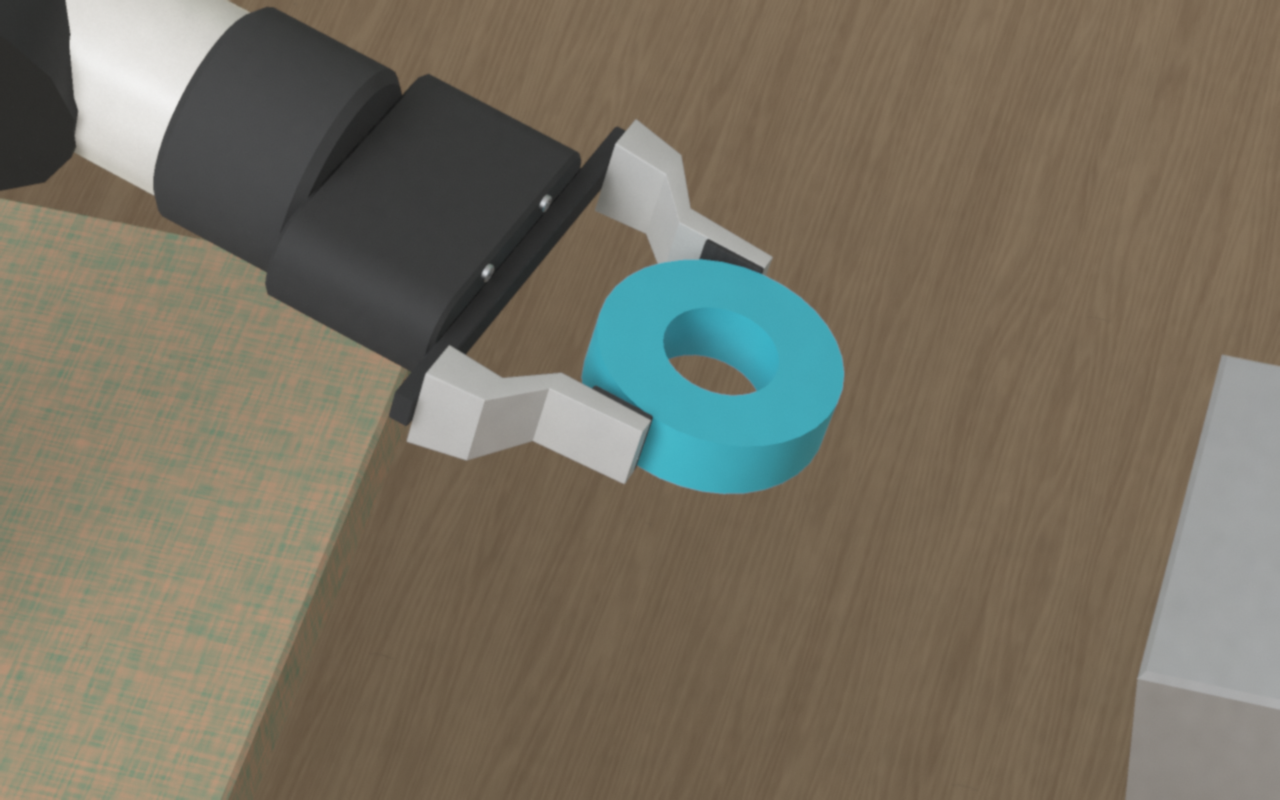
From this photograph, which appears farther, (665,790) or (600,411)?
(665,790)

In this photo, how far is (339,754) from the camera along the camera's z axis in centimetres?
249.1

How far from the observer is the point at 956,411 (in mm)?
2636

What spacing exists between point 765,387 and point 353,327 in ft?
0.363

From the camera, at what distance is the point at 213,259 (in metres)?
1.550

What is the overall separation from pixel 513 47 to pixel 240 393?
1379mm

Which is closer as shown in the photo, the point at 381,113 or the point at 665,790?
the point at 381,113

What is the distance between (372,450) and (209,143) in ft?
1.526

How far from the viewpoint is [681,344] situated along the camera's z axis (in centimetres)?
105.3

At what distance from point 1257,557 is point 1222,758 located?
4.71 inches

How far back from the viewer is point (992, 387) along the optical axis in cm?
264.8

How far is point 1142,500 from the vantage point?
101.73 inches

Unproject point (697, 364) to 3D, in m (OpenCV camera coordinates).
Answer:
(0.040, -0.024, 2.672)

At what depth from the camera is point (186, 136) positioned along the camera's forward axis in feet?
3.396

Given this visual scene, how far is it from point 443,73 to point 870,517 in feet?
1.672

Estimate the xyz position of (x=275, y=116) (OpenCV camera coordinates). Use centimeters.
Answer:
(-9.7, -7.5, 103.1)

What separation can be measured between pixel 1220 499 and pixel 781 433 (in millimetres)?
1318

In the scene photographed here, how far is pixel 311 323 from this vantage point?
5.012 ft

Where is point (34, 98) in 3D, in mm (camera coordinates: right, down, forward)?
(-163, -81, 1044)

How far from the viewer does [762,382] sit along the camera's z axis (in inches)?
41.37
